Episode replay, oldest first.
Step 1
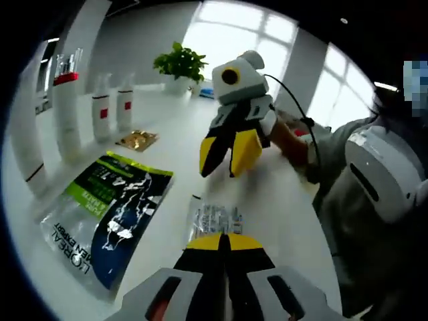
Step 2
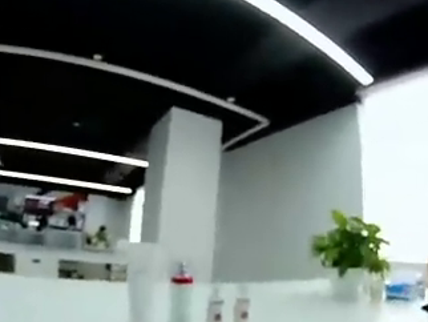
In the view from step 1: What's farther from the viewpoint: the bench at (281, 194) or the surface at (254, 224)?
The bench at (281, 194) is the farther one.
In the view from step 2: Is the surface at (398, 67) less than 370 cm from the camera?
Yes.
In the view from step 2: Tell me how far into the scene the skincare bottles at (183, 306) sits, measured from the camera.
Depth: 46.1 cm.
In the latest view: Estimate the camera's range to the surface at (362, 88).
Looks like 290.0 cm.
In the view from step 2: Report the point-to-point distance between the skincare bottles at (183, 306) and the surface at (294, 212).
It's about 303.3 cm.
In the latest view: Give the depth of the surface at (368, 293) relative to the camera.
The camera is 92.7 cm from the surface at (368, 293).
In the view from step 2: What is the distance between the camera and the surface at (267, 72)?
Roughly 303.3 cm from the viewpoint.
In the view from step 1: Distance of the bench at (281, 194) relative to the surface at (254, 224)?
8.7 cm or so.
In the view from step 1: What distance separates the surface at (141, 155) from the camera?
It's about 18.8 cm away.
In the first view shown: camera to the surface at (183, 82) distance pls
Roughly 75.7 cm.
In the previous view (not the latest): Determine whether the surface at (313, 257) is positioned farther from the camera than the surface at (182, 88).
No.
